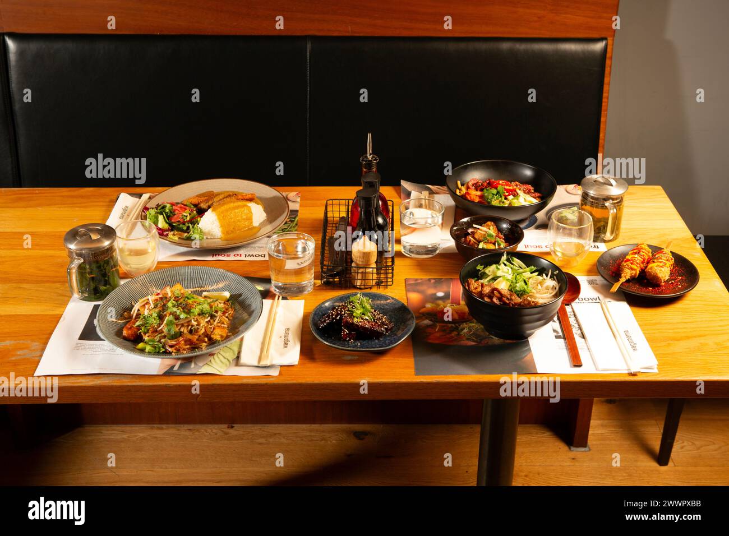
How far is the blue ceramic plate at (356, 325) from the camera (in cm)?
138.1
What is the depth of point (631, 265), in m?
1.528
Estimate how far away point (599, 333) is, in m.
1.355
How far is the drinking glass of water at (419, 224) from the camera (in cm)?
167.6
